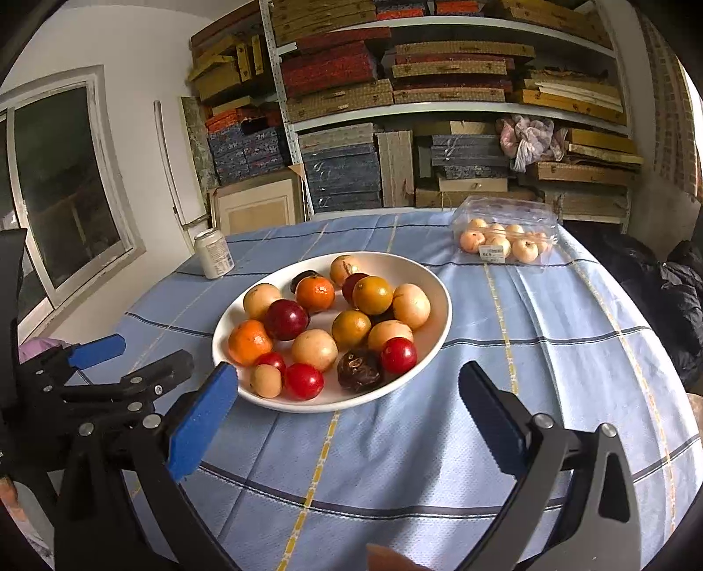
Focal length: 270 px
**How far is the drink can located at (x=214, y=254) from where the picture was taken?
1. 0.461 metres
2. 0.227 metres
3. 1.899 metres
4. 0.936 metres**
1

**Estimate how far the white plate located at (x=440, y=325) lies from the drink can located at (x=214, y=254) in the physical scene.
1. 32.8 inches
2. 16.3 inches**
2

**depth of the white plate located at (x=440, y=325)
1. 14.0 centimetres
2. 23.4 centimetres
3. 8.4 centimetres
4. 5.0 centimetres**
2

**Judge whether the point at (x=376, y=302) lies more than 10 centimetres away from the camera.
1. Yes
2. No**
1

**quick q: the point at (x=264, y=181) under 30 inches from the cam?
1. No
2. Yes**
1

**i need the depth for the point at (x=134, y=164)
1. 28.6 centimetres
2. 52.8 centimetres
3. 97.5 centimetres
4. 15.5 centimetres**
3

